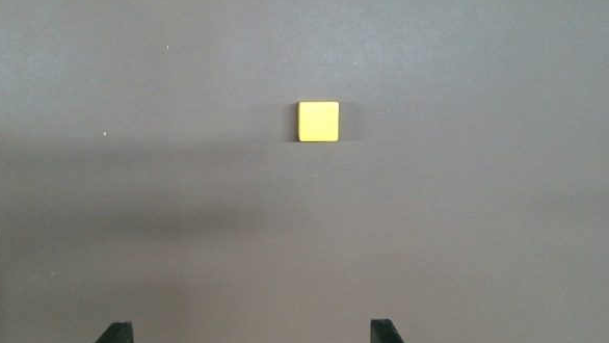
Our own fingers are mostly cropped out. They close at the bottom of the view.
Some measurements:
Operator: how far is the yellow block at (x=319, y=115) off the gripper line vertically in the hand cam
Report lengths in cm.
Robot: Up: 10.1 cm
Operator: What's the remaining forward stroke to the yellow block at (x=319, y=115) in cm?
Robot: Roughly 36.6 cm
